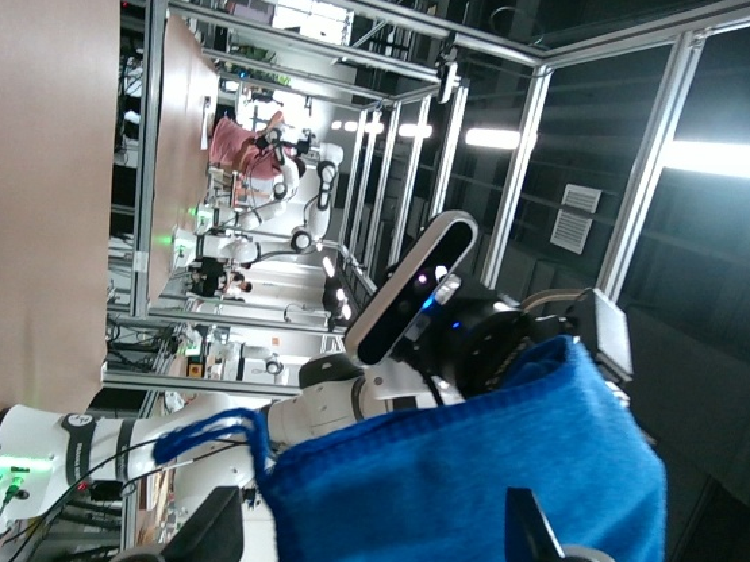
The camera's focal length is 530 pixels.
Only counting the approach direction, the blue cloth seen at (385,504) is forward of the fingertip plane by 6 mm.
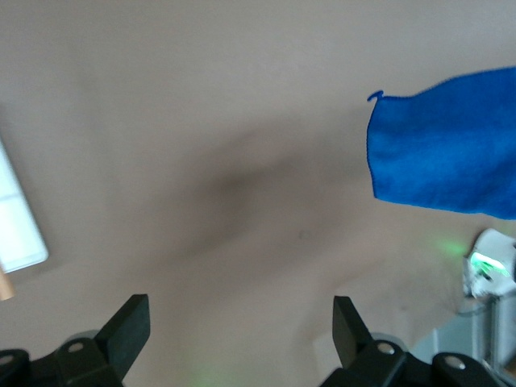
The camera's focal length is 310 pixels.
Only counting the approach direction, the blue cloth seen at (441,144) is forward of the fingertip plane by 140 mm.
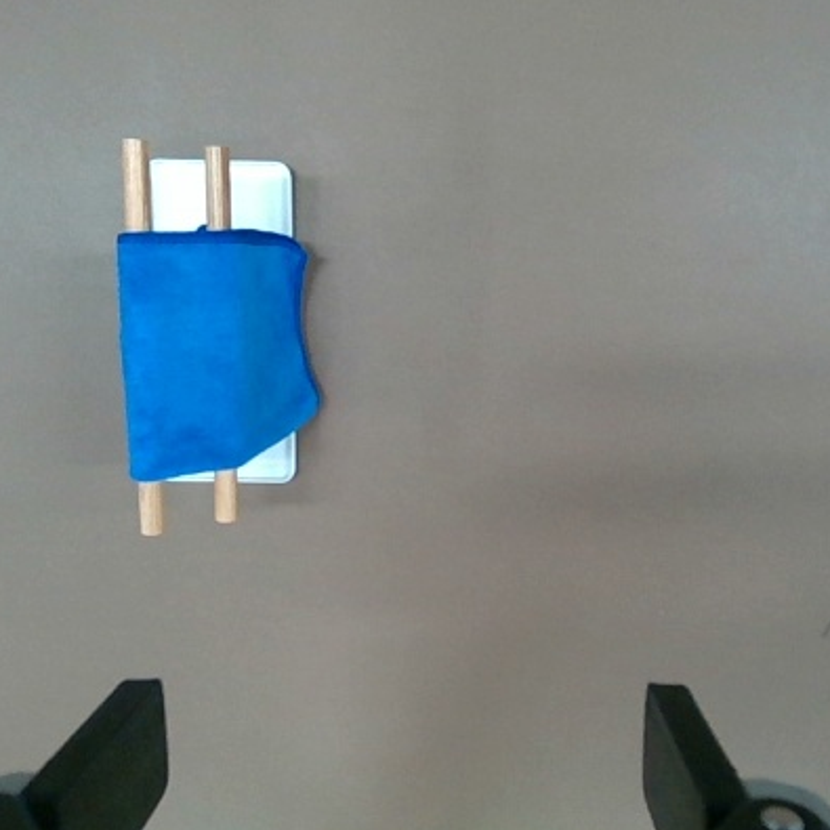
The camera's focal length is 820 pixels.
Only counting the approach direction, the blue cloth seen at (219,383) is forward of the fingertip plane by 359 mm.
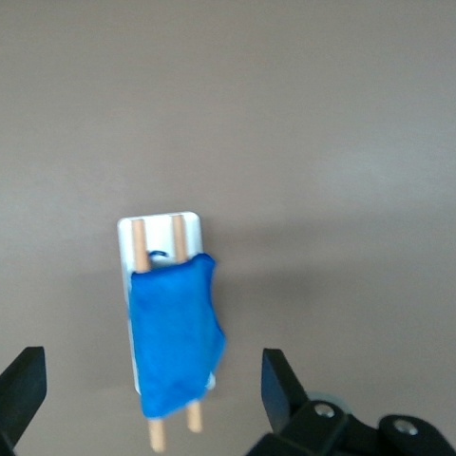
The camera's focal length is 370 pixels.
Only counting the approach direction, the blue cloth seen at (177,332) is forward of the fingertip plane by 209 mm.
